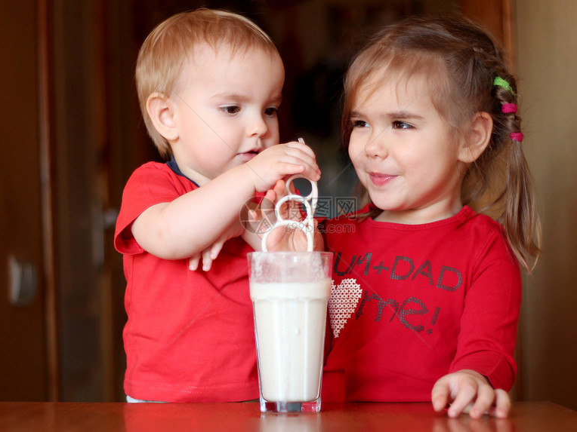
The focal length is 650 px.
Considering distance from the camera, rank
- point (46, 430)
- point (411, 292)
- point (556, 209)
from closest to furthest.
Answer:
point (46, 430), point (411, 292), point (556, 209)

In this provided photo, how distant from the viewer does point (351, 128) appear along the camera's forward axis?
1182 millimetres

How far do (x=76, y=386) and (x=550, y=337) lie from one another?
1.32 m

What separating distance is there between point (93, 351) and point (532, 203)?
143 cm

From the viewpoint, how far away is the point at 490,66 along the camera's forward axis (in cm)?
111

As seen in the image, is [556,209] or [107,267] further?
[107,267]

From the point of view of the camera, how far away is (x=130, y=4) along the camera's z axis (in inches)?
79.9

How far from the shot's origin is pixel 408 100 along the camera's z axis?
1.03 metres

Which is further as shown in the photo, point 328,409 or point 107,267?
point 107,267

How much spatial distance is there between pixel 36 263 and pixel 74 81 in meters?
0.55

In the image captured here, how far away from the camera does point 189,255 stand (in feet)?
3.00

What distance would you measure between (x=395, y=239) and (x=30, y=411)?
0.61 meters

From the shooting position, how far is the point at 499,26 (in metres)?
1.77

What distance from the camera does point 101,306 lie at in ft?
6.71

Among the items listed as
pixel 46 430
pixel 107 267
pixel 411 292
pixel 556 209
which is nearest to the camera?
pixel 46 430

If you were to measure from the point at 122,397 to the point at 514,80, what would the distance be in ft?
5.04

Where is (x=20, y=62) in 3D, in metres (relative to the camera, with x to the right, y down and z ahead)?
(-0.70, -0.40, 1.71)

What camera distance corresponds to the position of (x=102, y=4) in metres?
2.04

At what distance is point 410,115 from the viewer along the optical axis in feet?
3.36

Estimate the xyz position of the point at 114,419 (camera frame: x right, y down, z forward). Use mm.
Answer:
(-190, 223, 715)

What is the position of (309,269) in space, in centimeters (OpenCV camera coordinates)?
(2, 6, 72)

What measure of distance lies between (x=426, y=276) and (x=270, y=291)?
0.39 metres

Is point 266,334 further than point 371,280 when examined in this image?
No
